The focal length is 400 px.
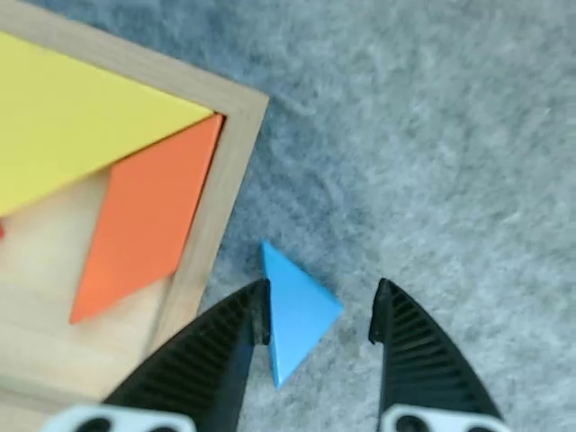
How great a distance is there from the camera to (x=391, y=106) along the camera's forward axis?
134 mm

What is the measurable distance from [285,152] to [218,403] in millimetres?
77

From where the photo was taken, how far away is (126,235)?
0.117 m

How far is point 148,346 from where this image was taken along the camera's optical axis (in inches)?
4.96

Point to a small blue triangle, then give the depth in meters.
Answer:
(297, 307), 0.131 meters

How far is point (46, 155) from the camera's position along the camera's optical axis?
0.365ft

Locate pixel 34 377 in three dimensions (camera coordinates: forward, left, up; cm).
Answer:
(12.4, 8.1, -4.9)

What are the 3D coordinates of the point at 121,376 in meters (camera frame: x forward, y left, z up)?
(0.128, 0.056, -0.050)

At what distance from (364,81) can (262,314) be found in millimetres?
80

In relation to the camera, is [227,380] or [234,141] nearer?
[227,380]

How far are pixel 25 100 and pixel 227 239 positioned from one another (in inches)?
2.65

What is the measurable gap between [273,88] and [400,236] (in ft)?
0.212

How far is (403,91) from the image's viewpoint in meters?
0.134

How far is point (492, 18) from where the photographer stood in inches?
5.37

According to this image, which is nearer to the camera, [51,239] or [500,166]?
[51,239]

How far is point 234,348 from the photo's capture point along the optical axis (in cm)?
9.4

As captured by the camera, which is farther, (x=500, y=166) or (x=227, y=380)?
(x=500, y=166)

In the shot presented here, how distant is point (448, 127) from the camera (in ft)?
0.452
